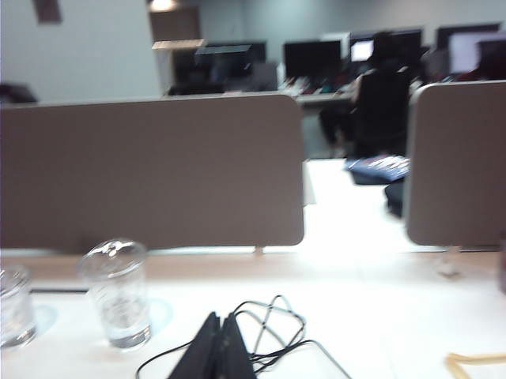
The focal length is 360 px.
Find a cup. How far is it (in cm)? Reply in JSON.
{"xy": [111, 268], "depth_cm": 49.4}
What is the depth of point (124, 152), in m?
0.706
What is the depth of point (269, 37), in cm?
438.5
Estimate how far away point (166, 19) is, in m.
4.222
